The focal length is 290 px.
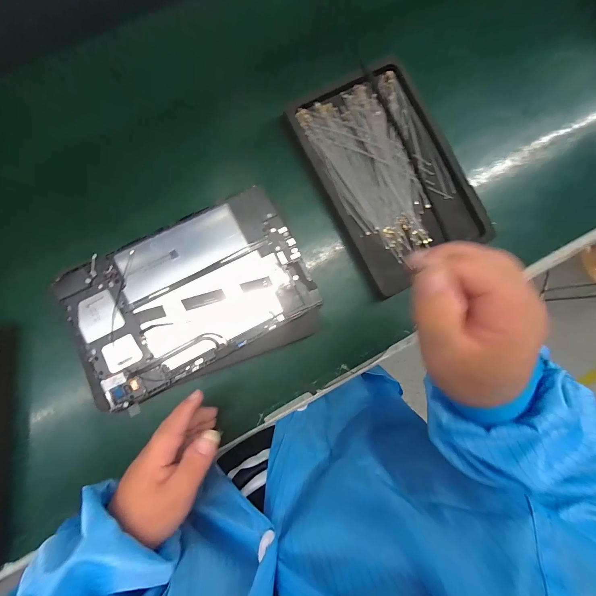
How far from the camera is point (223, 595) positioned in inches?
7.56

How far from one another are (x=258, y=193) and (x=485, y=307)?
24.3cm

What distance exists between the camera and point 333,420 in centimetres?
33.7

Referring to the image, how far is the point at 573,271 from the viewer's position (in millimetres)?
1055

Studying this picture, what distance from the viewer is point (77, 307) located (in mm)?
294

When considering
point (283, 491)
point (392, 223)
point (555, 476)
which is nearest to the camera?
point (555, 476)

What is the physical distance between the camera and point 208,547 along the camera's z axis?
0.227 m

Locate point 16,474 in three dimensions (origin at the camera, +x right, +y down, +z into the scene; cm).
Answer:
(-29.7, 18.6, 30.4)

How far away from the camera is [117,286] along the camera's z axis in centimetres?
29.8

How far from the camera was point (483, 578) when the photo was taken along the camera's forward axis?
0.474 feet

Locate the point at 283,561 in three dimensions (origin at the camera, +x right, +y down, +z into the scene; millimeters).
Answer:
(-10, 177, 194)

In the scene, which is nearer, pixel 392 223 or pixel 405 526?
pixel 405 526

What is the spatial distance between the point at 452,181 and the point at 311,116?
0.181 meters

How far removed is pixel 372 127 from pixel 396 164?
0.179 ft

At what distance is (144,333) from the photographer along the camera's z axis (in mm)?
300

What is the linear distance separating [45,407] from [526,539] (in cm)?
44.2

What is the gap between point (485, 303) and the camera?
0.146 m

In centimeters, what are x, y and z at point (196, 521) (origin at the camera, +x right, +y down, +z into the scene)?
(-8.9, 19.6, 25.4)

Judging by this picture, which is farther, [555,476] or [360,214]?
[360,214]

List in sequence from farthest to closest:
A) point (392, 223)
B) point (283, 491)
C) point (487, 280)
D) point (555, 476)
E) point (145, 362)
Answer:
point (392, 223), point (145, 362), point (283, 491), point (555, 476), point (487, 280)

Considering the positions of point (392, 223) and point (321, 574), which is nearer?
point (321, 574)

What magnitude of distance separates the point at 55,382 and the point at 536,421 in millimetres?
445

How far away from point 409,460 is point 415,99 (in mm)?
393
